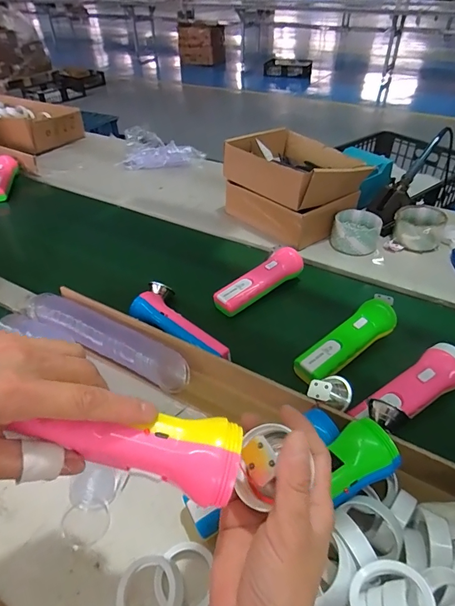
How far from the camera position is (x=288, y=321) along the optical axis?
22.76 inches

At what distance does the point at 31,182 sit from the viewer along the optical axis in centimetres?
101.7

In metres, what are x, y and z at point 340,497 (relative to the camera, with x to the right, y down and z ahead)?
(0.095, 0.164, 0.330)

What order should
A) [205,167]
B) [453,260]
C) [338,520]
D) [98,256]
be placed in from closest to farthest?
[338,520] → [453,260] → [98,256] → [205,167]

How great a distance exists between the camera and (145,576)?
34.0cm

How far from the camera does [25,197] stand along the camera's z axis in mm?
1009

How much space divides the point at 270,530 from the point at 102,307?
0.389 metres

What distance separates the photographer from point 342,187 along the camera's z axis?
0.722m

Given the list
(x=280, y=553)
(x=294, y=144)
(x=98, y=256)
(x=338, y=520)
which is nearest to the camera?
(x=280, y=553)

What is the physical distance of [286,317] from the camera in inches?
23.09

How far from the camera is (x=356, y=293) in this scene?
0.637 meters

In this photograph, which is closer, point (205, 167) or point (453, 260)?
point (453, 260)

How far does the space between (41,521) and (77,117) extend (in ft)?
3.773

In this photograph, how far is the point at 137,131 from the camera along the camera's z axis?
1207mm

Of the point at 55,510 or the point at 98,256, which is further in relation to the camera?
the point at 98,256

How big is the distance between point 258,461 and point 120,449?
0.280 feet

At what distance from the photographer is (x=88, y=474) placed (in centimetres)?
40.5

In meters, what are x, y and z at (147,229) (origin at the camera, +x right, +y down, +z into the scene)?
(-0.163, -0.149, 0.796)

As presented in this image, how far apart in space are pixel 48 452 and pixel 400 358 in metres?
0.454

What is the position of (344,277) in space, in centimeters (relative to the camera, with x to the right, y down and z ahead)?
(20.3, -4.4, 68.3)

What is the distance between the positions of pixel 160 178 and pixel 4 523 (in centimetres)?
83.1

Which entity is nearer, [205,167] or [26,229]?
[26,229]

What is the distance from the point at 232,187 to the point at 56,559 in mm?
667
